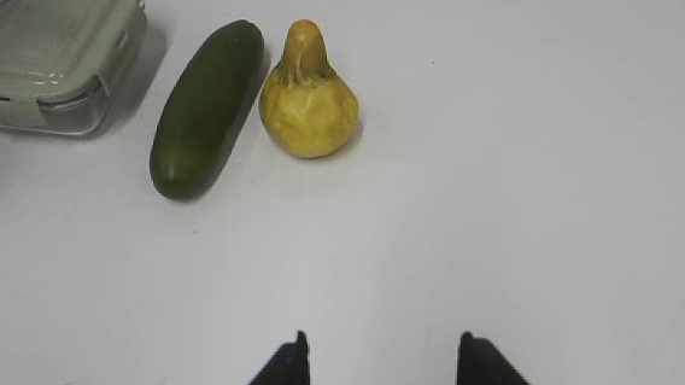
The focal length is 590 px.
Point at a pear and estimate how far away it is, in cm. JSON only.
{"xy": [309, 110], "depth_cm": 39.7}
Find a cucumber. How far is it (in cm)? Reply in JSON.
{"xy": [212, 95], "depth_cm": 42.1}
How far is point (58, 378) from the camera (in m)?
0.338
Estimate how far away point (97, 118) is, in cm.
42.3
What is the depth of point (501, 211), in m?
0.422
